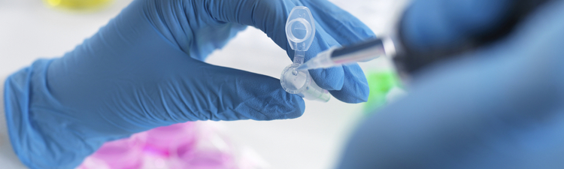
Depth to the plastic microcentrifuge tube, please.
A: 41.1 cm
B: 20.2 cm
B

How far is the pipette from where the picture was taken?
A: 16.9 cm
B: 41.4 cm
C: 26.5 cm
A

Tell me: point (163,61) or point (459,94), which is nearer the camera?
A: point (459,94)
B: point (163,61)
A

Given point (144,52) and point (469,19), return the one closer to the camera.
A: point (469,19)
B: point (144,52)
A

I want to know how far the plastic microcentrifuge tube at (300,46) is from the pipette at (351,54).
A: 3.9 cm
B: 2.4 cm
A

